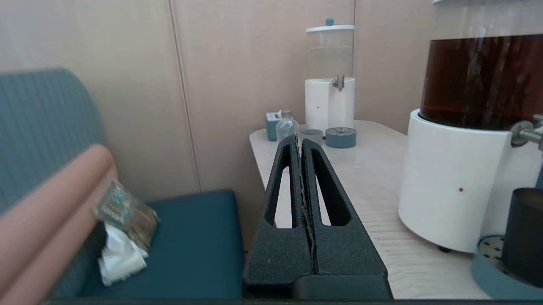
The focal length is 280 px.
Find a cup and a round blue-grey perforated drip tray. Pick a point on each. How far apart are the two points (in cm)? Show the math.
Cup: at (523, 242), depth ≈ 37.9 cm
Round blue-grey perforated drip tray: at (504, 286), depth ≈ 39.6 cm
Difference in the image plane ≈ 7.0 cm
Depth difference = 39.6 − 37.9 = 1.7 cm
Distance = √(difference in the image plane² + depth difference²) = √(7.0² + 1.7²) = 7.2 cm
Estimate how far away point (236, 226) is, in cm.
111.9
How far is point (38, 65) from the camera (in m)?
1.06
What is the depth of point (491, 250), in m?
0.44
